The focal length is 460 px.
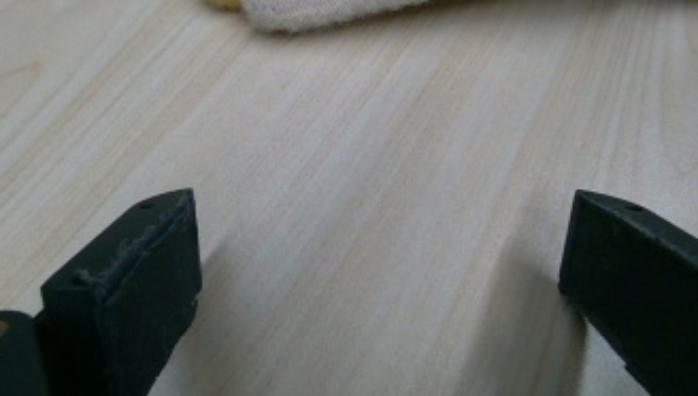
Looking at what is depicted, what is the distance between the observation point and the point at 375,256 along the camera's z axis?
0.354 ft

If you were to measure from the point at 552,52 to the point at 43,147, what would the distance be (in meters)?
0.145

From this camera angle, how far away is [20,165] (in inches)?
4.58

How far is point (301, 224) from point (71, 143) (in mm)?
66

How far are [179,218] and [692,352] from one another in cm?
8.1

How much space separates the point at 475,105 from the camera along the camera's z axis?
0.128 meters

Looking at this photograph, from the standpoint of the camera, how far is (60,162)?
0.117m

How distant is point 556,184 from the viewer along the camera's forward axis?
11.8cm

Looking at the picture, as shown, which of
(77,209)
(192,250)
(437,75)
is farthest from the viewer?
(437,75)

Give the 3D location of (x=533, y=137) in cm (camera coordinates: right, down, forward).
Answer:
(4.9, -1.6, 12.4)

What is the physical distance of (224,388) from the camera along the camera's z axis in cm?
9.5

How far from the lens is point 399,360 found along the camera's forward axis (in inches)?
3.85

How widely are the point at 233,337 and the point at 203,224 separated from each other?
2.8cm

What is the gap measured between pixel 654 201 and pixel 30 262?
0.151 meters

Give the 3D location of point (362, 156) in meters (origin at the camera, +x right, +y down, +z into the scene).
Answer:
(0.004, -0.011, 0.120)

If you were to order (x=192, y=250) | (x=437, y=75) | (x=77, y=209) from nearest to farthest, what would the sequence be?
(x=192, y=250) → (x=77, y=209) → (x=437, y=75)

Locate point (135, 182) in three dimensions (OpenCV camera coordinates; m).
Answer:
(-0.054, -0.004, 0.115)

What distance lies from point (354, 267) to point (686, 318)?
6.2 cm

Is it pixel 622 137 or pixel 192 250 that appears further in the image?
pixel 622 137

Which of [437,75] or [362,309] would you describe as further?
[437,75]

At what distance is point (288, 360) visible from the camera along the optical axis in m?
0.097

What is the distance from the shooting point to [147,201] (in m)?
0.082
